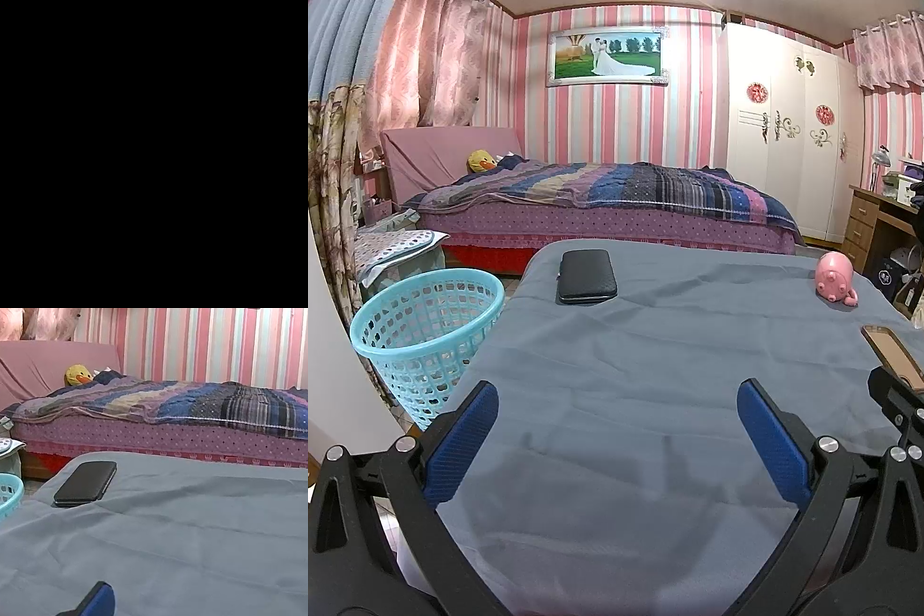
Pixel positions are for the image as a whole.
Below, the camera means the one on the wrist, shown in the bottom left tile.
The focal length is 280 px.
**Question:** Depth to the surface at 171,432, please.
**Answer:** around 54.4 in

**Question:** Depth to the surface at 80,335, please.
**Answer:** around 110.6 in

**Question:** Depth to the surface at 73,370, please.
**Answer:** around 98.3 in

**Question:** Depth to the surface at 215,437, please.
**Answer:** around 51.6 in

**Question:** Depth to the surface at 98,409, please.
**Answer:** around 59.5 in

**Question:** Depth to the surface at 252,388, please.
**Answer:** around 91.4 in

